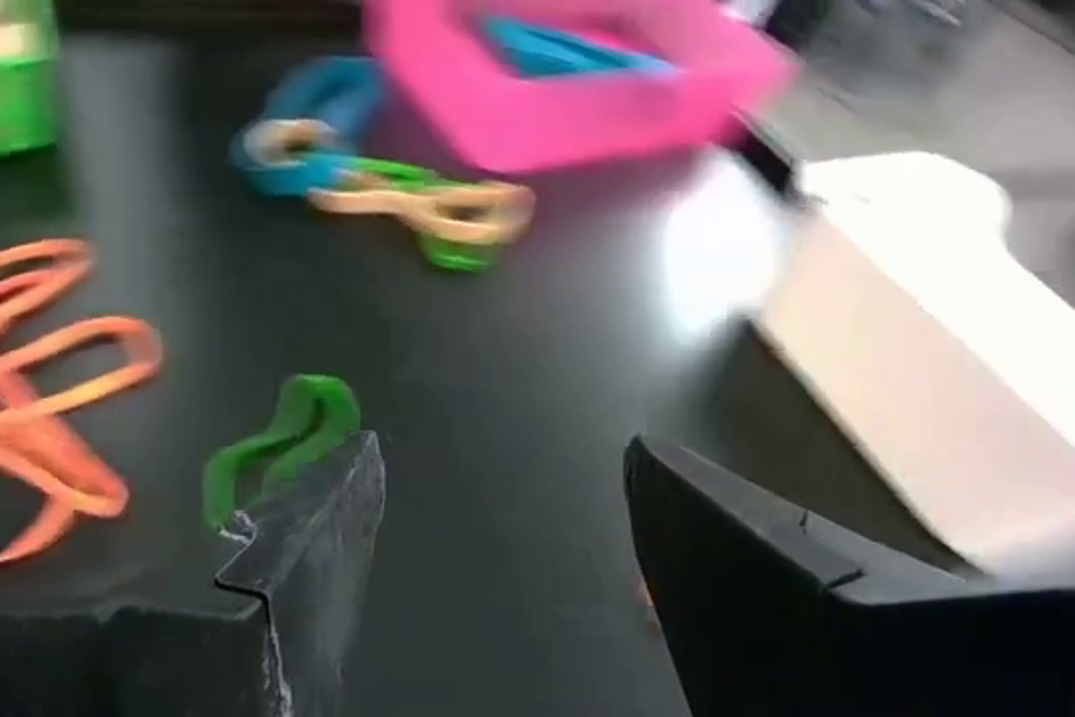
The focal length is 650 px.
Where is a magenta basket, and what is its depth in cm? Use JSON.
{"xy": [520, 126], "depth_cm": 38.4}
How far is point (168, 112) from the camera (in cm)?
38.6
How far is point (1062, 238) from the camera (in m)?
2.24
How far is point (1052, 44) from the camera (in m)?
3.64
